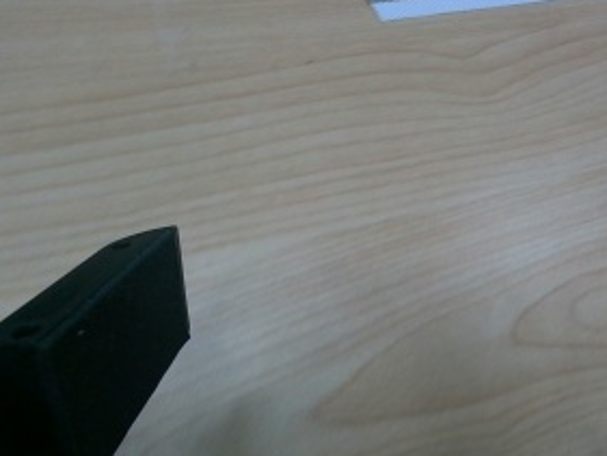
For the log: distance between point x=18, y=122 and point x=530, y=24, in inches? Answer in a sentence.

Measured point to point, point x=18, y=122 and point x=530, y=24 are 8.6 in apart.

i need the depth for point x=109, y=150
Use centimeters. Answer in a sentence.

In this image, the depth of point x=109, y=150 is roughly 17.0 cm.

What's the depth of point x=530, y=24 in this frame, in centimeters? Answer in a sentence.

In this image, the depth of point x=530, y=24 is roughly 21.2 cm.

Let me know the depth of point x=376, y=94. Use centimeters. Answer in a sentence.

The distance from the camera to point x=376, y=94 is 18.5 cm.

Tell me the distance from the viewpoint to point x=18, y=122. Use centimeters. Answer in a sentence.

Point x=18, y=122 is at a depth of 17.9 cm.

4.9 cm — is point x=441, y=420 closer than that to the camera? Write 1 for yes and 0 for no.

0

